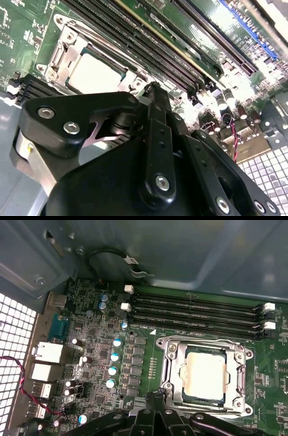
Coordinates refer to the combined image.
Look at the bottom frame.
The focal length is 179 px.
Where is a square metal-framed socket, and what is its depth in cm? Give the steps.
Location: (204, 375)
Edges: (162, 373), (245, 380)
Apparent size = √((245 − 162)² + (380 − 373)²) = 83 px
Physical size ≈ 8.4 cm
Distance from the camera = focal length × physical size ÷ apparent size = 179 × 8.4 ÷ 83 = 18.1 cm
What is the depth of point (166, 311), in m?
0.20
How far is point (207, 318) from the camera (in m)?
0.20
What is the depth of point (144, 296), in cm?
20.1
